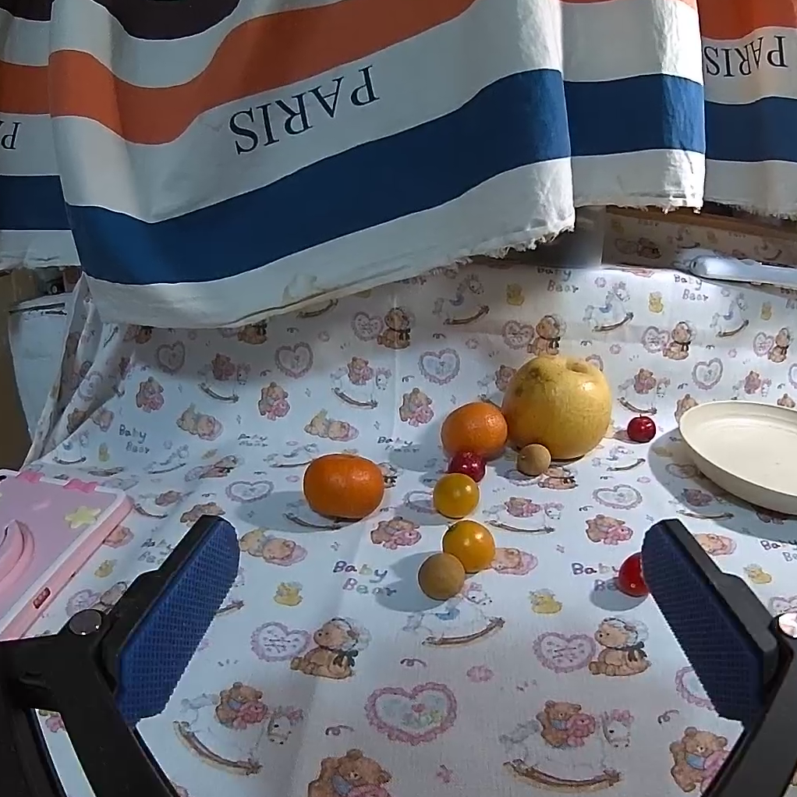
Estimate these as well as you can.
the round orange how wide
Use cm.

4.9 cm.

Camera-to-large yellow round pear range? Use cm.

34.3 cm.

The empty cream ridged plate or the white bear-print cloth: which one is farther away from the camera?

The empty cream ridged plate.

